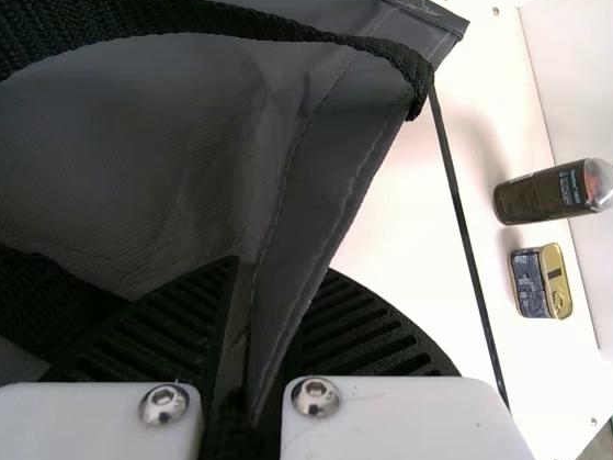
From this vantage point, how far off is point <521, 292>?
573 mm

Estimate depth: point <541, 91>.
722 mm

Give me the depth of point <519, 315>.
583 mm

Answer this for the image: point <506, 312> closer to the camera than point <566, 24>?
yes

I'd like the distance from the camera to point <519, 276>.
573 mm

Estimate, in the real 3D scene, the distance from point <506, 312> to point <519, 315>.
33 mm

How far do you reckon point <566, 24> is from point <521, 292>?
439 mm

